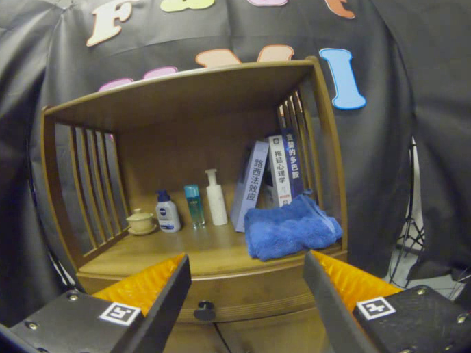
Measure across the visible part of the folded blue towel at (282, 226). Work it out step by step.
Actual size ≈ 16.0 cm
Opposite edges: (245, 235), (331, 216)
Size in pixels = √((331 − 245)² + (235 − 216)²) = 88 px
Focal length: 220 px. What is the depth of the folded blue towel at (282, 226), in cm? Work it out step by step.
Depth = focal length × actual size / size in pixels = 220 × 16.0 / 88 = 40.0 cm
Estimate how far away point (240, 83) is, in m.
0.414
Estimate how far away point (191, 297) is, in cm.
32.9
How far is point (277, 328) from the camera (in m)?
0.345
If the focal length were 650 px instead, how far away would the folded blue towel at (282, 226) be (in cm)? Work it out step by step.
Depth = focal length × actual size / size in pixels = 650 × 16.0 / 88 = 118.2 cm
